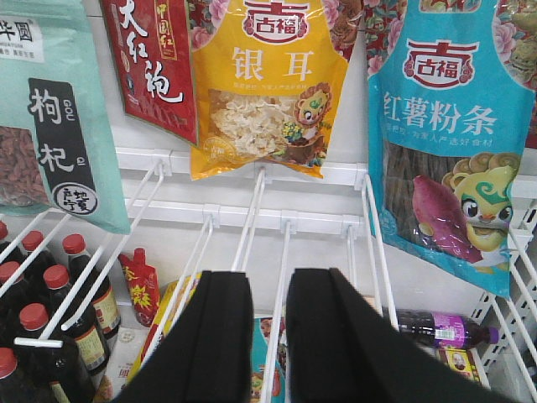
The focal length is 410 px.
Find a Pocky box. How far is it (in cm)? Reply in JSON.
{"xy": [451, 75], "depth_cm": 40.7}
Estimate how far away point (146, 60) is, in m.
0.47
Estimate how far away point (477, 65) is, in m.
0.39
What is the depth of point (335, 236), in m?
0.67
